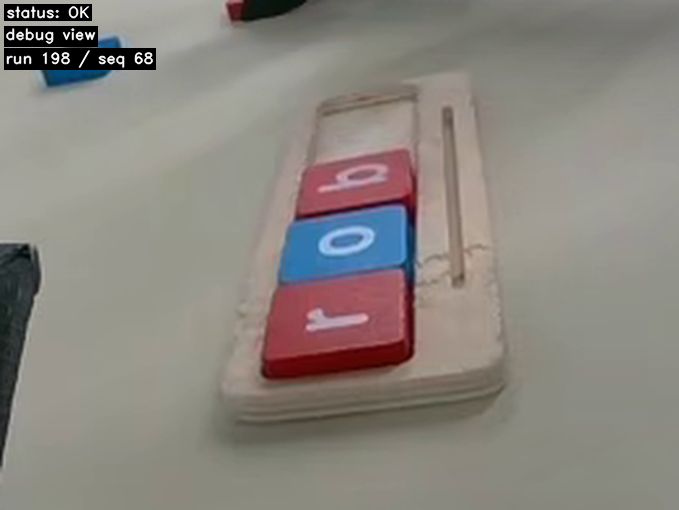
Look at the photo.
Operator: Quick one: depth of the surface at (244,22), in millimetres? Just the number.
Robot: 454
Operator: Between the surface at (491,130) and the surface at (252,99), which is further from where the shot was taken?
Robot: surface at (252,99)
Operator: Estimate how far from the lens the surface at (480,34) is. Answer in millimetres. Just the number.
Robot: 372
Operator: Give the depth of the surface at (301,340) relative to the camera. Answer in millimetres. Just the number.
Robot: 211
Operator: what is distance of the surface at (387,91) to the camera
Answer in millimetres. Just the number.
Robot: 334
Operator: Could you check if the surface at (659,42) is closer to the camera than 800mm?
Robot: Yes
